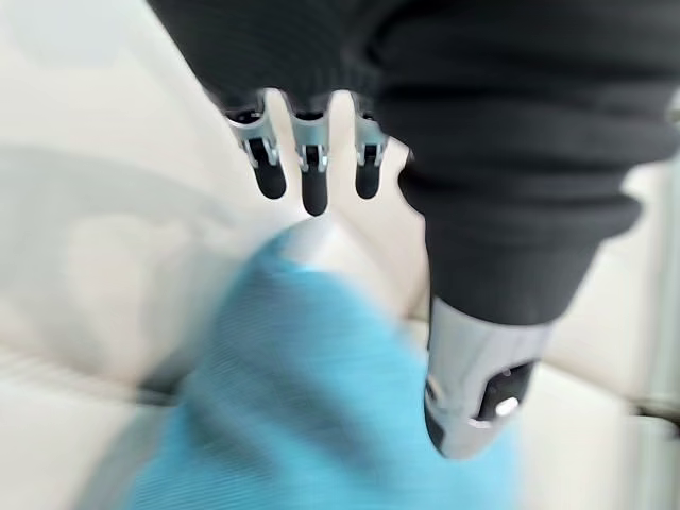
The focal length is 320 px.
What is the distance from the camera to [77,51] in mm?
140

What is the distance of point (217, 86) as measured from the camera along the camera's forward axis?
75 mm

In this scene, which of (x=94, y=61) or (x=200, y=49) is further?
(x=94, y=61)

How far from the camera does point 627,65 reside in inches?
1.70

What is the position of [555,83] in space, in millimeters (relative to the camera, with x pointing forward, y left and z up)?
(46, -29, 26)

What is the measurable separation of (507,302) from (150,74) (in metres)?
0.195

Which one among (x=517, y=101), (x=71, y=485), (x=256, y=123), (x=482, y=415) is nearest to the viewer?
(x=517, y=101)

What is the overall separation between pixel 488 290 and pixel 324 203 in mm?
151

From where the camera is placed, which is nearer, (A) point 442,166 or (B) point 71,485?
(A) point 442,166

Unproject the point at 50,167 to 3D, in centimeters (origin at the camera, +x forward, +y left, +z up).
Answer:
(13.7, 12.6, 4.1)

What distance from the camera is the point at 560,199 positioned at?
2.10 inches

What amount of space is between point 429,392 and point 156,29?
0.210 meters

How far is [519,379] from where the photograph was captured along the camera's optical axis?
0.239ft

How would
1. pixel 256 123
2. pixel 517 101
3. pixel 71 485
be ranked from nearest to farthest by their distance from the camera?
pixel 517 101 → pixel 256 123 → pixel 71 485

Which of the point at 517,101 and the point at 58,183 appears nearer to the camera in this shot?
the point at 517,101

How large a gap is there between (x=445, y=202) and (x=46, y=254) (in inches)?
6.58

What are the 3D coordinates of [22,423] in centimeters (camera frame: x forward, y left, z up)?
(13.6, 13.9, -6.8)

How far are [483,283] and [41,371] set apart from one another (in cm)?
18.3

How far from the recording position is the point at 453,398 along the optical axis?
0.266 feet

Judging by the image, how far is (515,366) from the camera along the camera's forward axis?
7.1cm

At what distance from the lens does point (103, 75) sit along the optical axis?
14.9 cm

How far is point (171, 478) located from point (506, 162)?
0.169 meters

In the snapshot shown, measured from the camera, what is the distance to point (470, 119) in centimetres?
5.2
